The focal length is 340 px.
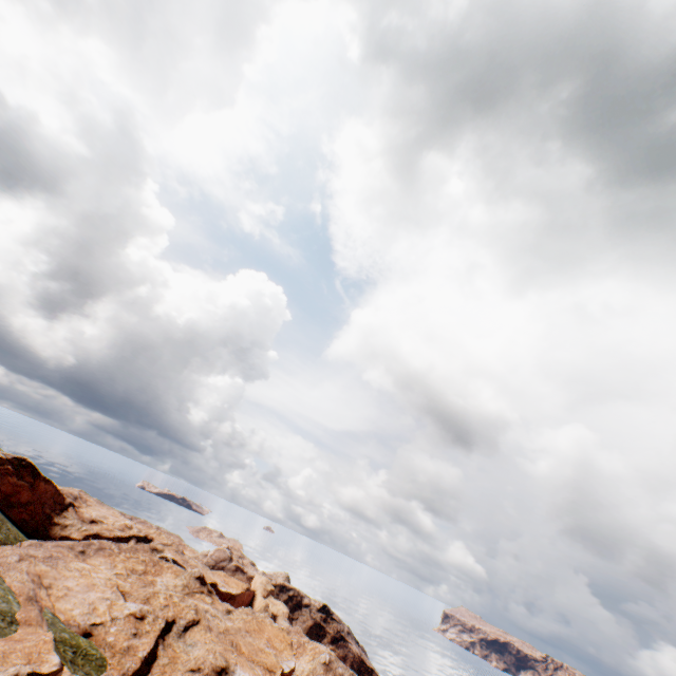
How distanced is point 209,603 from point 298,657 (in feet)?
68.9

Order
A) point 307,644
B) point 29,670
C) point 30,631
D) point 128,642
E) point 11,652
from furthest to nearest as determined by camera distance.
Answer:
point 307,644 → point 128,642 → point 30,631 → point 11,652 → point 29,670

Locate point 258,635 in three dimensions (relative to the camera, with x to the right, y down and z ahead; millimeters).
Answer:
(-11089, 41345, 47000)

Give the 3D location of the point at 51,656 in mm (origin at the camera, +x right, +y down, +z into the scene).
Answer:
(-19249, 21376, 22688)

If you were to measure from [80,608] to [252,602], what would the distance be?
53543 millimetres

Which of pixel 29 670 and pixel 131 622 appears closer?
pixel 29 670

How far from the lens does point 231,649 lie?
1486 inches

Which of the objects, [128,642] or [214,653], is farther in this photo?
[214,653]

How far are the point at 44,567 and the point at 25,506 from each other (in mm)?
23548

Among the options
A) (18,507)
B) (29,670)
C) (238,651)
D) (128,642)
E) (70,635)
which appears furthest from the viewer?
(18,507)

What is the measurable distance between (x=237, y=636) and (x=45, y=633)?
2763 cm

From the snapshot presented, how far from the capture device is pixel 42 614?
3023 centimetres

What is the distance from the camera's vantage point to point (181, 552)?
75.6m

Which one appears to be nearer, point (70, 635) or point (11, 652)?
point (11, 652)

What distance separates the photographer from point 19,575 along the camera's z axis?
33.0m

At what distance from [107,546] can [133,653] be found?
27113 mm

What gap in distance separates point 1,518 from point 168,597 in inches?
982

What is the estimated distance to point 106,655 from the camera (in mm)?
31031

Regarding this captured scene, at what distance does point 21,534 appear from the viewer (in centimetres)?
4697

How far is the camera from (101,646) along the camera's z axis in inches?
1253

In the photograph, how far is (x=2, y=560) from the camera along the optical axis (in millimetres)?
34156

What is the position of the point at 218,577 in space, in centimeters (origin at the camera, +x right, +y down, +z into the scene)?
(-2662, 5313, 7506)

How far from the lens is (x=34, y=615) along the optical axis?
28.1 m
